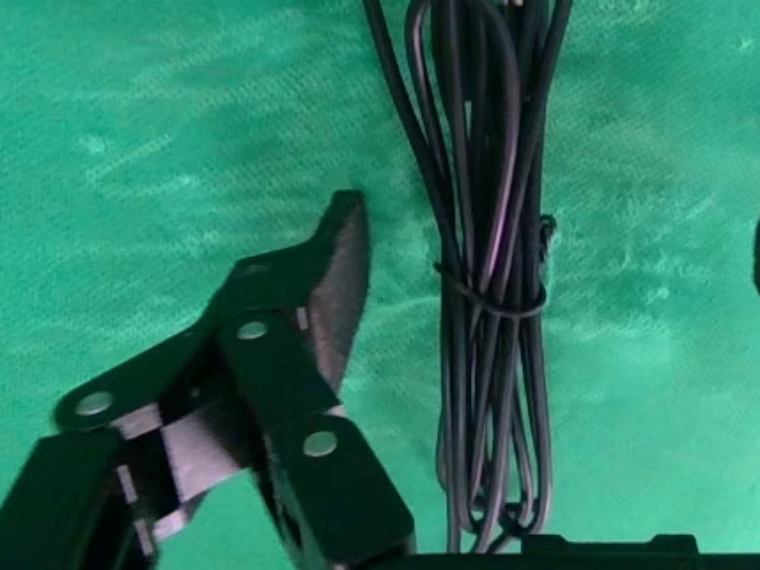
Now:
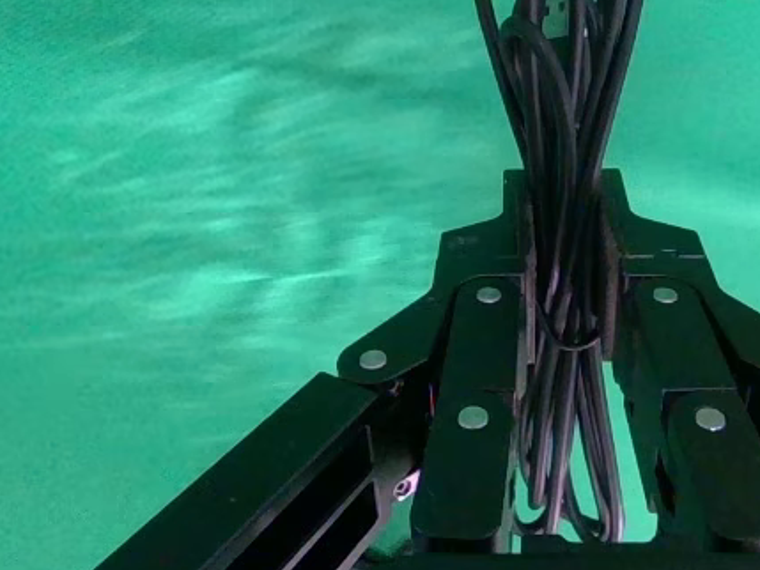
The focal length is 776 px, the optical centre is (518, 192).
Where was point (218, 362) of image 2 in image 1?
hidden
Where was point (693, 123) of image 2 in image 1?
out of view
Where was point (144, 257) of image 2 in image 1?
[199, 270]
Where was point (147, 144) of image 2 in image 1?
[200, 117]
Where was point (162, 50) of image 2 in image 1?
out of view
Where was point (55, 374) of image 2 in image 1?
hidden
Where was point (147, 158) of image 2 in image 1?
[201, 136]
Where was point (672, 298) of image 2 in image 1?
on the gripper
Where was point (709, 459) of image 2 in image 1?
on the gripper
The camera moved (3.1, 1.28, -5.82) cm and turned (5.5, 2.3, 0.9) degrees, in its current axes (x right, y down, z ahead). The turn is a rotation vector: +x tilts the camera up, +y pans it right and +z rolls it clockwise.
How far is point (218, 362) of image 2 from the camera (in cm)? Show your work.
In image 1: hidden, so can't triangulate
Depth by eye ≈ 21.1 cm
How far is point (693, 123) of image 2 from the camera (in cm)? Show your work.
In image 1: out of view, so can't triangulate
Depth by eye ≈ 22.7 cm
